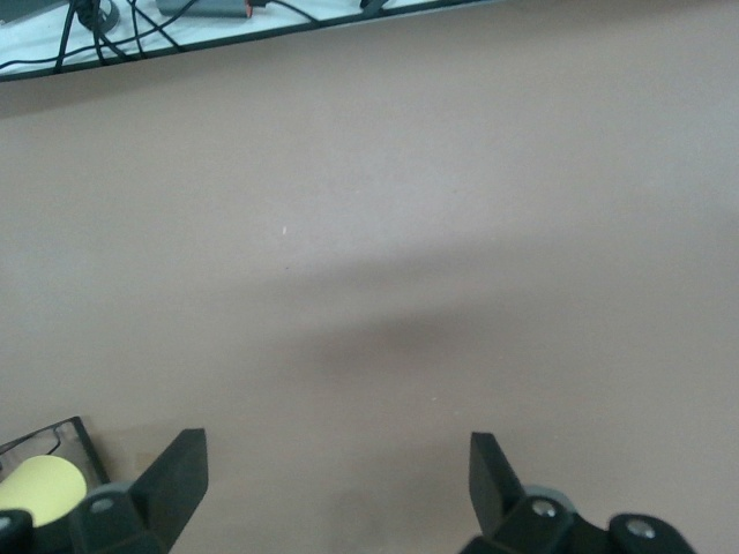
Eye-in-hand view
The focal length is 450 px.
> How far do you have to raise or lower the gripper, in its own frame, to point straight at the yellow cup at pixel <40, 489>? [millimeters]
The up/down move of the end effector in its own frame that lines it up with the yellow cup at pixel <40, 489> is 174 millimeters down.
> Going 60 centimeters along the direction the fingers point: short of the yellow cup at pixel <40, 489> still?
No
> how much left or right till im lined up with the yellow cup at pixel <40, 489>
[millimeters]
308 millimeters left to line up with the yellow cup at pixel <40, 489>.
